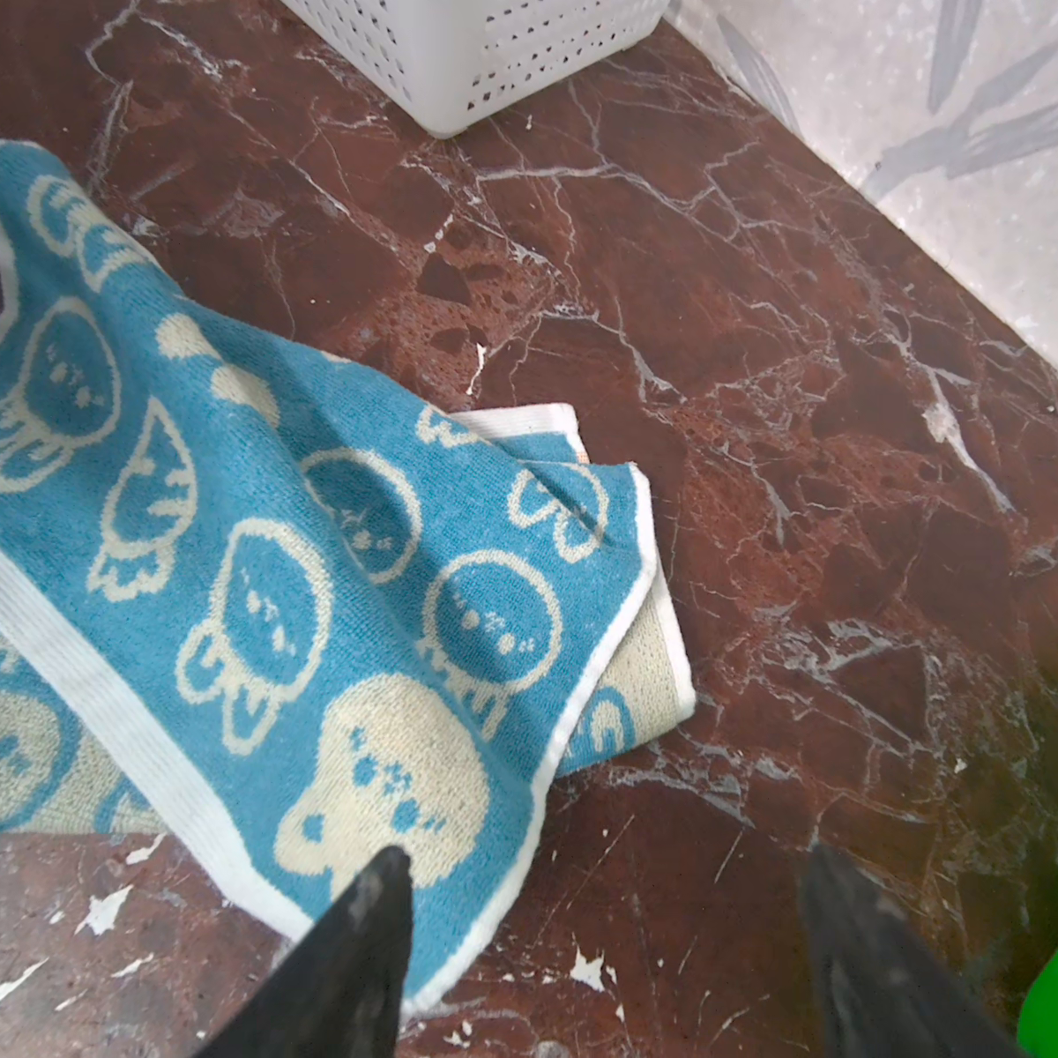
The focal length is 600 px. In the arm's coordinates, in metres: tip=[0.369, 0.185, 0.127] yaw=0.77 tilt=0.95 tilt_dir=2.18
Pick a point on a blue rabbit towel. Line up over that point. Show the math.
Blue rabbit towel: at (320, 604)
Going straight down, the gripper lands at: (533, 864)
Gap right in the picture ≈ -0.066 m
Gap up in the picture ≈ 0.064 m
Picture right, in the arm's axes = (cos(yaw), sin(yaw)) = (cos(0.77), sin(0.77)) = (0.718, 0.696)
Picture up, in the arm's axes = (-sin(yaw), cos(yaw)) = (-0.696, 0.718)
Move = gap right · picture right + gap up · picture up = -0.066 · (0.718, 0.696) + 0.064 · (-0.696, 0.718) = (-0.092, 0.000) m
Goal = tip + move = (0.369, 0.185) + (-0.092, 0.000) = (0.277, 0.185) m
Distance to move = √((-0.092)² + 0.000²) = 0.092 m
Lined up before the move (within 0.02 m)? 0.092 ≥ 0.02, so no
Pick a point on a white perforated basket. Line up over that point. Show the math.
White perforated basket: at (456, 56)
Going straight down, the gripper lands at: (533, 864)
Gap right in the picture ≈ -0.051 m
Gap up in the picture ≈ 0.309 m
Picture right, in the arm's axes = (cos(yaw), sin(yaw)) = (cos(0.77), sin(0.77)) = (0.718, 0.696)
Picture up, in the arm's axes = (-sin(yaw), cos(yaw)) = (-0.696, 0.718)
Move = gap right · picture right + gap up · picture up = -0.051 · (0.718, 0.696) + 0.309 · (-0.696, 0.718) = (-0.252, 0.186) m
Goal = tip + move = (0.369, 0.185) + (-0.252, 0.186) = (0.117, 0.371) m
Distance to move = √((-0.252)² + 0.186²) = 0.313 m
Lined up before the move (within 0.02 m)? 0.313 ≥ 0.02, so no
